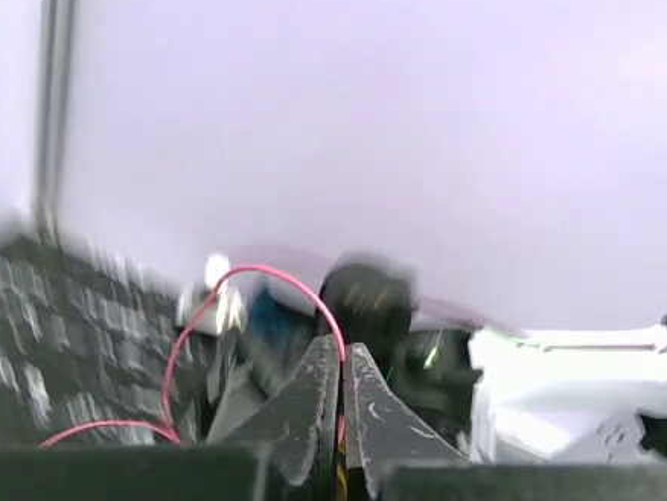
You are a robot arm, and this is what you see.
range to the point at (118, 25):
805 millimetres
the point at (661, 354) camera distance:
483 millimetres
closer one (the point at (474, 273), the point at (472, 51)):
The point at (472, 51)
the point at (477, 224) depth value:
833 millimetres
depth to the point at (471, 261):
867 millimetres
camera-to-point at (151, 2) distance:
778 millimetres
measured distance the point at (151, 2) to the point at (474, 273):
574 millimetres
